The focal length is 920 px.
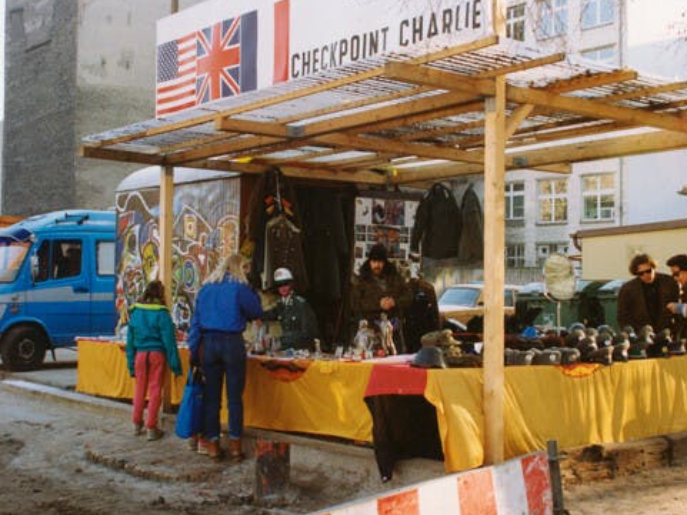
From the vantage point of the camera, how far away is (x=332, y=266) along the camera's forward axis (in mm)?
10908

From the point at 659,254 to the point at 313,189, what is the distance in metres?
9.91

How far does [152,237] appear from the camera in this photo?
12.5m

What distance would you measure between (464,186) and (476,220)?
3.28 ft

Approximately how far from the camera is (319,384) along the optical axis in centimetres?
826

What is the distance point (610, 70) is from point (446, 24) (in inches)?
173

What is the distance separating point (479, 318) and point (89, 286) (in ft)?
27.0

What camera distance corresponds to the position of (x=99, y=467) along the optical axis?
8623 mm

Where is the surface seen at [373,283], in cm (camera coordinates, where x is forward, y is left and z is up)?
(946, -31, -27)

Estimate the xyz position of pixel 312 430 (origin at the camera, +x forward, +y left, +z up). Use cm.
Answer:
(835, 28, -157)

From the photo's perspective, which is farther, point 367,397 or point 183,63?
point 183,63

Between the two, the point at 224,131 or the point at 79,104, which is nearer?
the point at 224,131

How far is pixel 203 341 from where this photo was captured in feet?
28.0

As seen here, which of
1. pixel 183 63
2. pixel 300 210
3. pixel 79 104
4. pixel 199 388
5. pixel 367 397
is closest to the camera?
pixel 367 397

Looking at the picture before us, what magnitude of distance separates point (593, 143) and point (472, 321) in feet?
8.56

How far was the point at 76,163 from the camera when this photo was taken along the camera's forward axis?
124 feet

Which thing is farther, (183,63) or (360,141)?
(183,63)

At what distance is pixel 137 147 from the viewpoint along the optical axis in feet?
32.4

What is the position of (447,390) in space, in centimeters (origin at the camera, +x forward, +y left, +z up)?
(673, -77, -98)

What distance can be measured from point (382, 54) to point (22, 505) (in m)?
4.50

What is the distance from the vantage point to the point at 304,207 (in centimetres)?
1091

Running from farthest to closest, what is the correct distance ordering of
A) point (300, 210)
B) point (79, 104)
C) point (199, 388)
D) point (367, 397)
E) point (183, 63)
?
point (79, 104) > point (183, 63) > point (300, 210) > point (199, 388) > point (367, 397)

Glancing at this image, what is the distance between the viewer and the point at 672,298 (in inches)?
390
